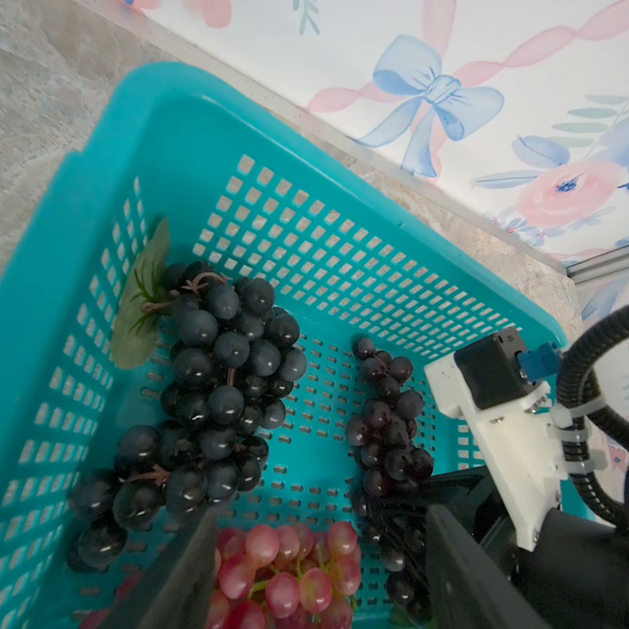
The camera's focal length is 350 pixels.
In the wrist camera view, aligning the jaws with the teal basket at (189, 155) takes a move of 2.4 inches left and 3.1 inches up.
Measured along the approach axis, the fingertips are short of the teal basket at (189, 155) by 4.6 inches.
